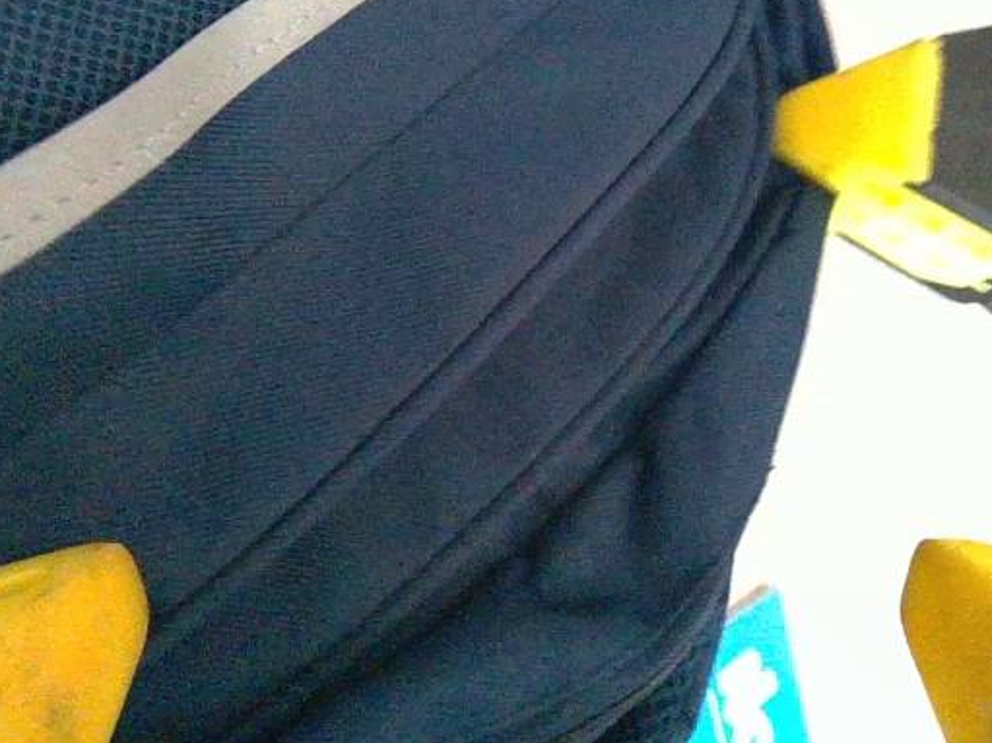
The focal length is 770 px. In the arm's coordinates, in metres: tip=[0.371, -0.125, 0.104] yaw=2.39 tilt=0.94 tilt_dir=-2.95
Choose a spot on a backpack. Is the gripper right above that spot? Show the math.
Backpack: pixel (352, 241)
Where the gripper would land: (369, 557)
Offset right in the picture ≈ -0.008 m
Offset up in the picture ≈ 0.051 m
Picture right, in the arm's axes = (cos(yaw), sin(yaw)) = (cos(2.39), sin(2.39)) = (-0.731, 0.683)
Picture up, in the arm's axes = (-sin(yaw), cos(yaw)) = (-0.683, -0.731)
Move = offset right × picture right + offset up × picture up = -0.008 × (-0.731, 0.683) + 0.051 × (-0.683, -0.731) = (-0.029, -0.043) m
New position = tip + move = (0.371, -0.125) + (-0.029, -0.043) = (0.342, -0.168) m
Length of the move = √((-0.029)² + (-0.043)²) = 0.052 m
Lined up (within 0.02 m)? 0.052 ≥ 0.02, so no
